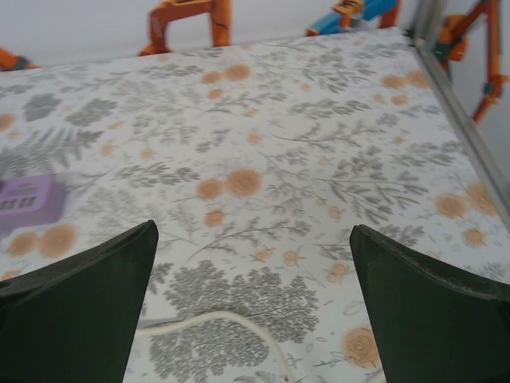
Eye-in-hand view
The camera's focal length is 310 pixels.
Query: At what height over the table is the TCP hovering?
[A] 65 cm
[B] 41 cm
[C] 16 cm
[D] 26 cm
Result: [C]
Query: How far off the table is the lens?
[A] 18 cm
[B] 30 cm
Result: [B]
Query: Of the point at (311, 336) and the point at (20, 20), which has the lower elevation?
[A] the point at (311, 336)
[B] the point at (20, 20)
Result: [A]
